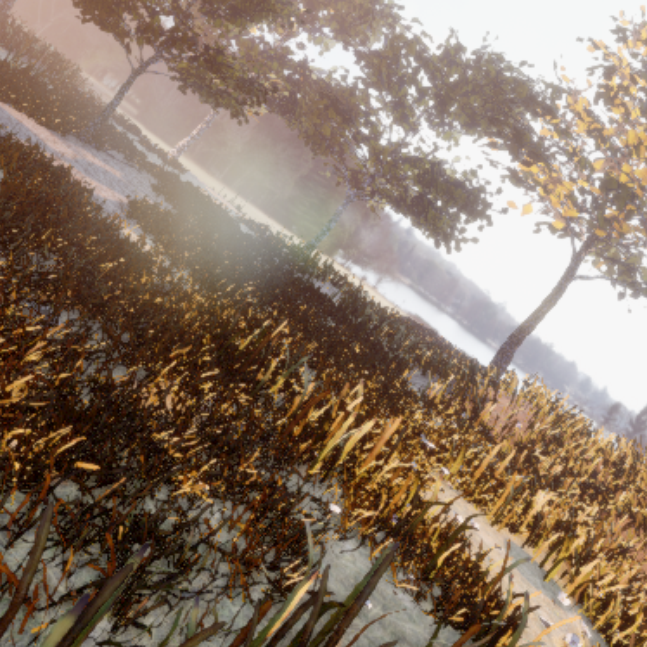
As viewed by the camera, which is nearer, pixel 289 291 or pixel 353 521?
pixel 353 521

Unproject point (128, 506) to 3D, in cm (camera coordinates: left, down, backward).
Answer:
(162, 151, -538)

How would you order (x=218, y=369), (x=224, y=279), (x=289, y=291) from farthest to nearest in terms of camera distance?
(x=289, y=291)
(x=224, y=279)
(x=218, y=369)

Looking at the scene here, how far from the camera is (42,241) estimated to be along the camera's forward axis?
30.0ft

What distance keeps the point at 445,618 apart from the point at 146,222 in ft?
36.3

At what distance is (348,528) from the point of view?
763 cm

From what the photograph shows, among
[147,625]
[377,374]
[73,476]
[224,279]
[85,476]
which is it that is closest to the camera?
[147,625]

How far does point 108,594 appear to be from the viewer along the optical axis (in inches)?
125

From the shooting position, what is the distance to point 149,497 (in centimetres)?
572

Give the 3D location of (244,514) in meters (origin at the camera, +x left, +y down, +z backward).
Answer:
(0.76, 1.96, -6.44)

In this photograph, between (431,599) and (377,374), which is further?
(377,374)

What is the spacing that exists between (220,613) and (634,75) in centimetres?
3942

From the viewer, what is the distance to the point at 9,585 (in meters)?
3.80

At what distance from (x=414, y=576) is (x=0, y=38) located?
97.3ft

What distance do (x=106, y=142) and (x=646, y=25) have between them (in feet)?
113

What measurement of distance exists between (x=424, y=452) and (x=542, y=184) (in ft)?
90.4

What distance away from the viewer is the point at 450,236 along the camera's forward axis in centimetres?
3881

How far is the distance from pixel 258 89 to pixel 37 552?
735 inches

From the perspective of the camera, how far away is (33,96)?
57.7 ft

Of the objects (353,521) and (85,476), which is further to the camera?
(353,521)

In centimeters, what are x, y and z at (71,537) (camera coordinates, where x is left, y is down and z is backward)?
(169, 142, -441)

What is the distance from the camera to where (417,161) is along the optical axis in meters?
33.0

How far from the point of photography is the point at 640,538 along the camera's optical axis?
614 inches
